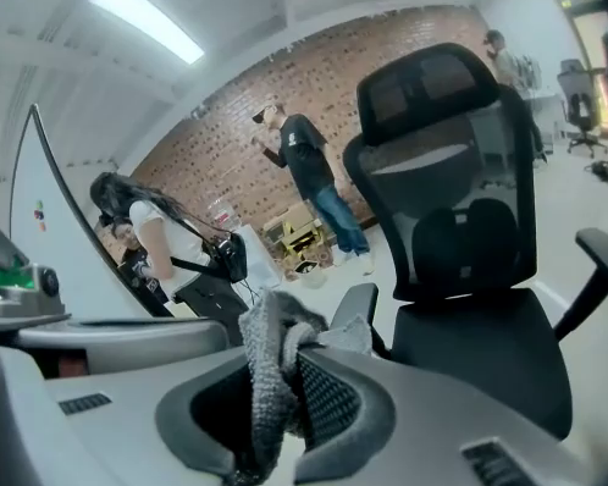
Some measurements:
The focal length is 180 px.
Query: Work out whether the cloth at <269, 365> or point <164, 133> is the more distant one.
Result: point <164, 133>
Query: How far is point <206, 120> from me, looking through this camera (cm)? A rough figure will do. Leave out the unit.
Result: 146
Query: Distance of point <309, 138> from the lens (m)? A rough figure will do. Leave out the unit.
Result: 1.55
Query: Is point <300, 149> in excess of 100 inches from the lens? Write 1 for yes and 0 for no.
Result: 0
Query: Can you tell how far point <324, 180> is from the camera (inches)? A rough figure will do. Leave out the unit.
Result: 65
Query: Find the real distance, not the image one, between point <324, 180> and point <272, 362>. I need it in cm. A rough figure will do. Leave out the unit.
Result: 171
